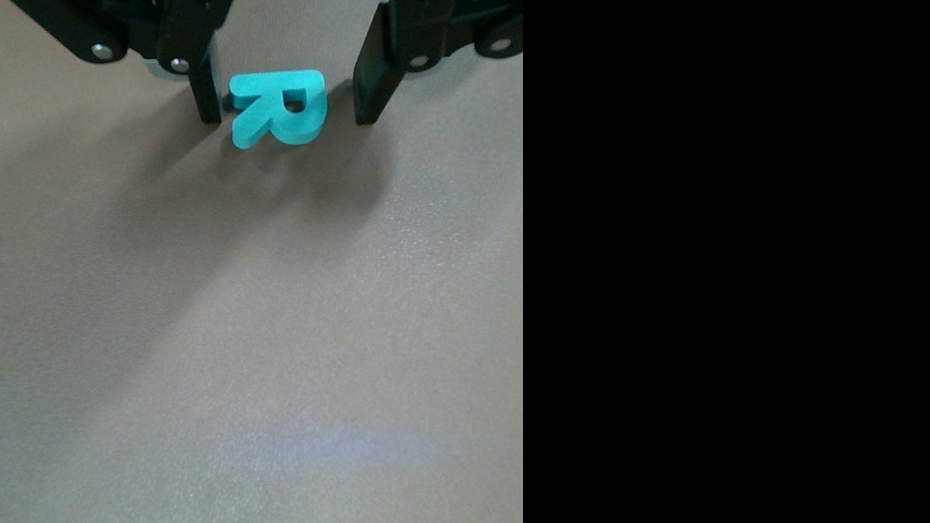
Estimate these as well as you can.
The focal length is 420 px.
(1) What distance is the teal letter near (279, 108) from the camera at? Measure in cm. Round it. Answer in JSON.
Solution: {"estimate_cm": 15}
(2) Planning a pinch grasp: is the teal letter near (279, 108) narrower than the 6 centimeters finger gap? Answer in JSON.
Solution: {"estimate": true}
